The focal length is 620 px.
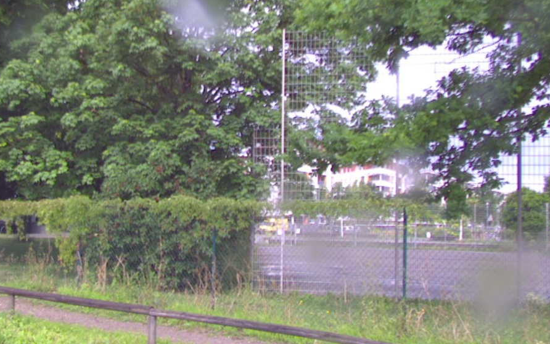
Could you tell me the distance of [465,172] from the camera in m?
10.7

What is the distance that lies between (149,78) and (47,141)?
3.01 meters

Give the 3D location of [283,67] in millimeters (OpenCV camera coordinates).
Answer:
(146, -2347, 14668)

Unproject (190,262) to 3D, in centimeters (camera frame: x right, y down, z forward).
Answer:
(-214, 223, 1543)

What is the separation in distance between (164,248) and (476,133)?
6362 millimetres

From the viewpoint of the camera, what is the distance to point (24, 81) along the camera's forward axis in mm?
14457

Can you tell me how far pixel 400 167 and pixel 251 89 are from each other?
732 centimetres

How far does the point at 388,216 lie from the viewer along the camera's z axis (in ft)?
26.5

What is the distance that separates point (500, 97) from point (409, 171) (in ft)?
7.26

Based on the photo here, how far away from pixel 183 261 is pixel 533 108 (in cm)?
702

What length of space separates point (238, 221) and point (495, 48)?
8.44m

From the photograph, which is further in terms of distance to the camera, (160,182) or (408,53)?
(160,182)

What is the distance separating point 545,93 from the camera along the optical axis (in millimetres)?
10768

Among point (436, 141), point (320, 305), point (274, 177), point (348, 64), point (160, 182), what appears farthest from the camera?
point (274, 177)

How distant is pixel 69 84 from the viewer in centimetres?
1416

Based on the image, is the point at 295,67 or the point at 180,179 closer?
the point at 180,179

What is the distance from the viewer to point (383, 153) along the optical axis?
395 inches

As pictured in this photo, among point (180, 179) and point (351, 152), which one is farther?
point (180, 179)

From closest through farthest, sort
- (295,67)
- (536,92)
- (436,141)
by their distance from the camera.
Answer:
(436,141)
(536,92)
(295,67)

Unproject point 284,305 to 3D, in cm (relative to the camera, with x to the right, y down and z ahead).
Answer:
(16, 260, 1249)

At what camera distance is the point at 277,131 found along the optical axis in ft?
48.0

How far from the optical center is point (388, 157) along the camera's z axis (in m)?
10.0

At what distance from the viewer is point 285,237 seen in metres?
14.4
